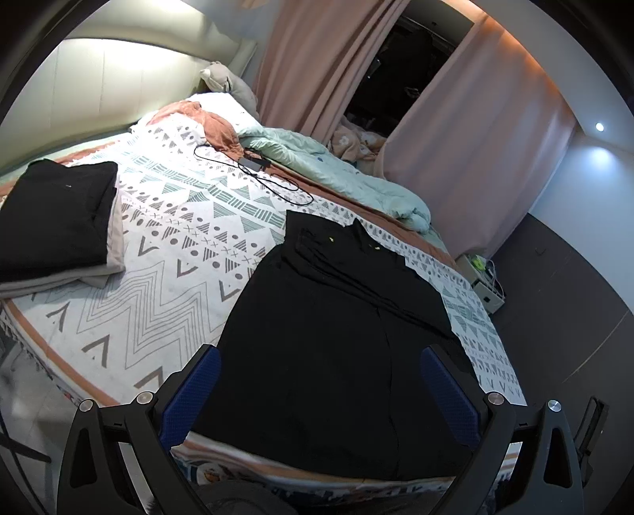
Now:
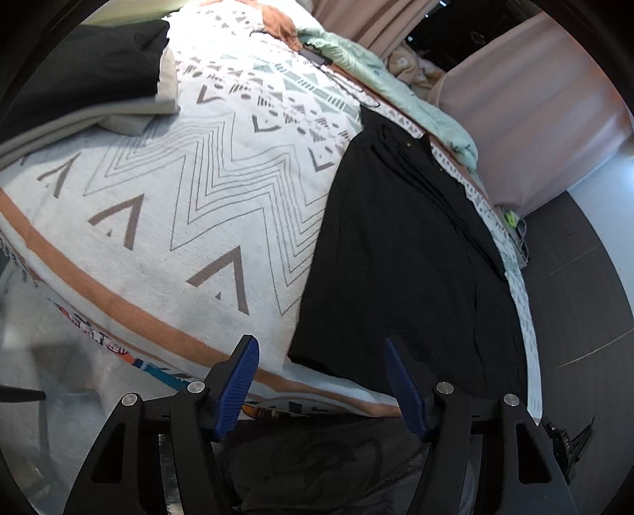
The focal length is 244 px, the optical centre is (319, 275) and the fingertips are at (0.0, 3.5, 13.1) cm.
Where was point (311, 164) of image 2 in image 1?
[219, 296]
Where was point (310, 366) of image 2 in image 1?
[215, 439]
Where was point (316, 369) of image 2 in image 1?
[221, 441]
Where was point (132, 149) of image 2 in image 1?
[100, 300]
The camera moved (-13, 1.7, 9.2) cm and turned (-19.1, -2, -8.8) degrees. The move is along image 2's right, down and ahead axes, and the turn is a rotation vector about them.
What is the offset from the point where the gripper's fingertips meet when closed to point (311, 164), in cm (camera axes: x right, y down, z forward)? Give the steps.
In image 1: (219, 296)
Lens distortion: too large to triangulate
Depth: about 26.0 cm
Right of the camera: about -0.8 cm
Down from the camera: about -12.7 cm
From the fingertips = (right, down, depth) - fingertips = (-0.8, -12.7, 26.0) - (0.0, 3.5, 13.1) = (-0.8, -16.2, 12.9) cm
Between the fingers? no
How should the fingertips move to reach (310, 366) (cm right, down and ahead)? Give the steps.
In image 1: (215, 439)
Lens distortion: too large to triangulate
Depth: about 14.4 cm
Right of the camera: about -0.5 cm
Down from the camera: about 5.7 cm
From the fingertips = (right, down, depth) - fingertips = (-0.5, 5.7, 14.4) - (0.0, 3.5, 13.1) = (-0.5, 2.2, 1.3) cm
Between the fingers? no
